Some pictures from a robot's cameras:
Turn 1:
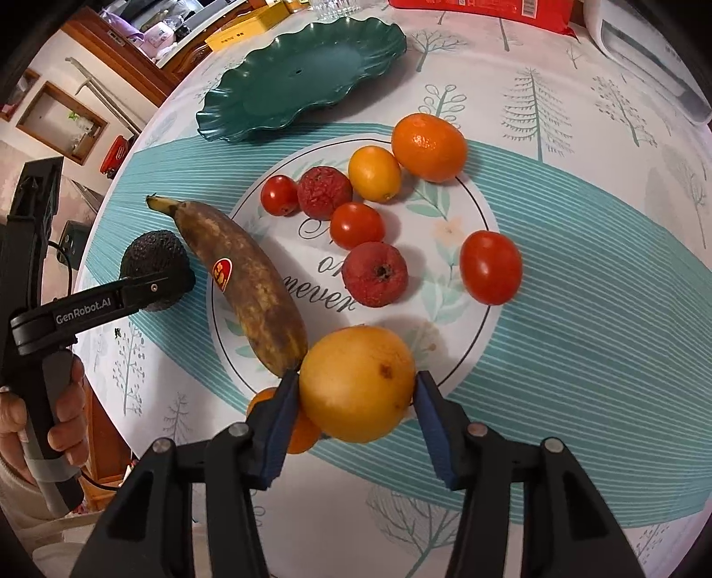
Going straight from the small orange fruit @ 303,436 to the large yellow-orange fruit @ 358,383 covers 5 centimeters.
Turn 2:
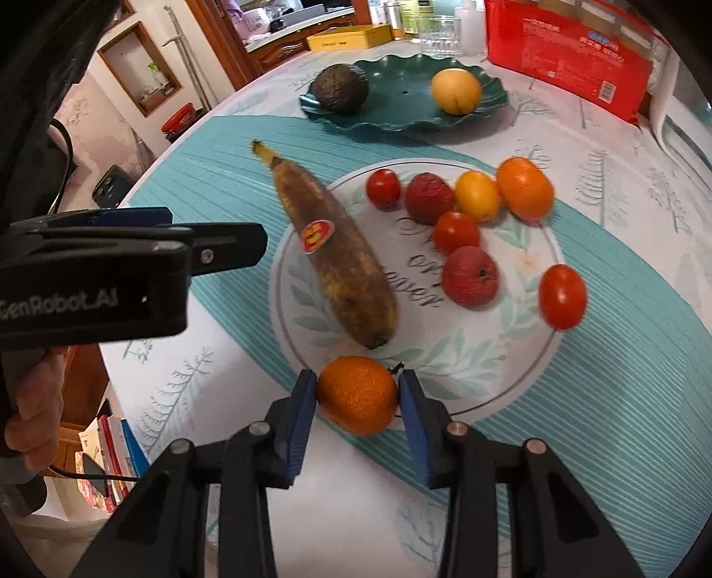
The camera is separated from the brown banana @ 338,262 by 13 centimeters.
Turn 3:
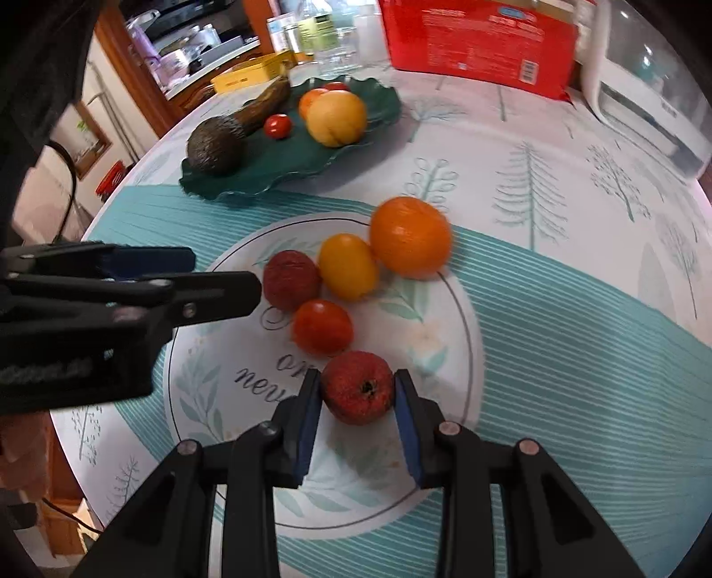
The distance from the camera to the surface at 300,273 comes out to 14 centimeters.
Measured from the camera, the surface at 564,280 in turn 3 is 13 centimeters away.
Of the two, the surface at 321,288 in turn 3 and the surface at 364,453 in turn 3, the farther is the surface at 321,288 in turn 3.
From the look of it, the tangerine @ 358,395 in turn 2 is 10 centimeters from the camera.
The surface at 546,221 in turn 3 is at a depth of 15 centimeters.
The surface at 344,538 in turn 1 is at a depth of 13 centimeters.
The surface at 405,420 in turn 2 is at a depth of 10 centimeters.
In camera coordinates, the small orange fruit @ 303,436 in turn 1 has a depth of 12 centimeters.
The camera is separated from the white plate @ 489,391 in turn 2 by 13 centimeters.
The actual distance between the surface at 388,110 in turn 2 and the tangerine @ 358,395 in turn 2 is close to 28 centimeters.
